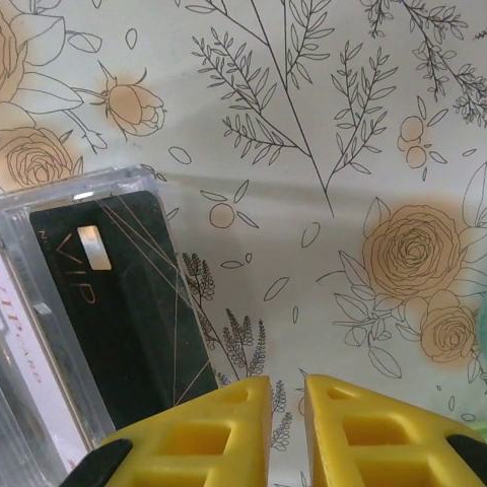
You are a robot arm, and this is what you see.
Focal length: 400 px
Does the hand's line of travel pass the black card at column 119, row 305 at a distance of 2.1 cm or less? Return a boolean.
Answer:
false
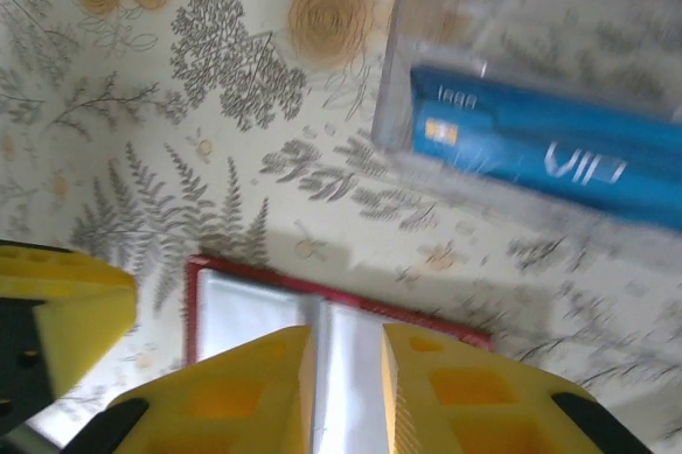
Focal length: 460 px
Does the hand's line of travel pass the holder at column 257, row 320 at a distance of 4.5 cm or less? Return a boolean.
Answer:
false
